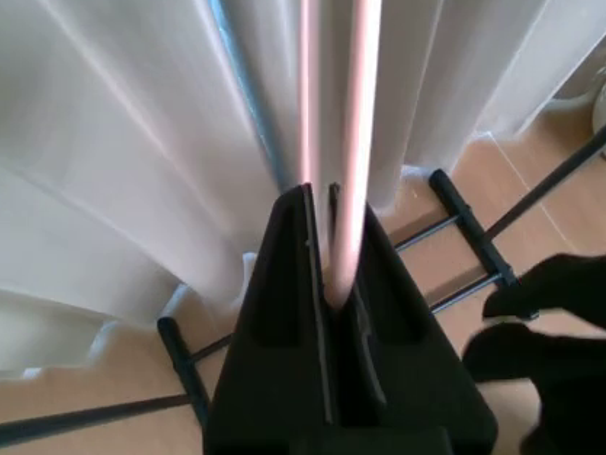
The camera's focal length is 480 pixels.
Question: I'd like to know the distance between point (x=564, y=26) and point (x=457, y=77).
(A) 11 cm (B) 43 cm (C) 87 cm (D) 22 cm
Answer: D

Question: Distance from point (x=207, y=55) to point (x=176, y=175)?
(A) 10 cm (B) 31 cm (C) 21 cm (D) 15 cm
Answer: B

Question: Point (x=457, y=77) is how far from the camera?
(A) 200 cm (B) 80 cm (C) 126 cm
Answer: B

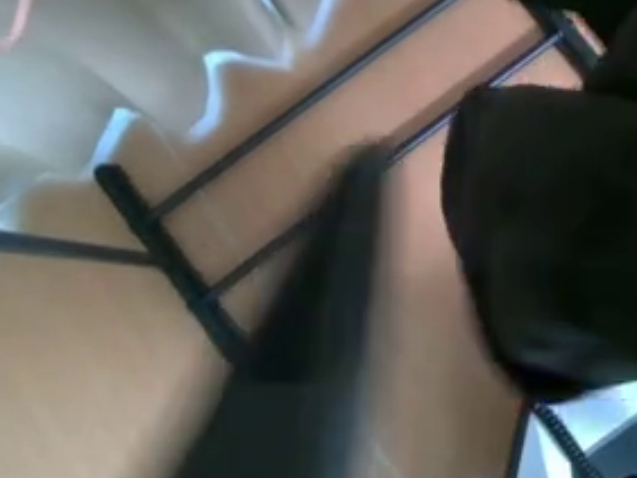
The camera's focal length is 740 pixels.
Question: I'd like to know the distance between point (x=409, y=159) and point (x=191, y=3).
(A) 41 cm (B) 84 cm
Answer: A

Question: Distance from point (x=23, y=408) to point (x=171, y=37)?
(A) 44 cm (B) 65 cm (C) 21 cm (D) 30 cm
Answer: B

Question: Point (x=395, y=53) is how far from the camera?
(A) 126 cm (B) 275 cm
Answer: A

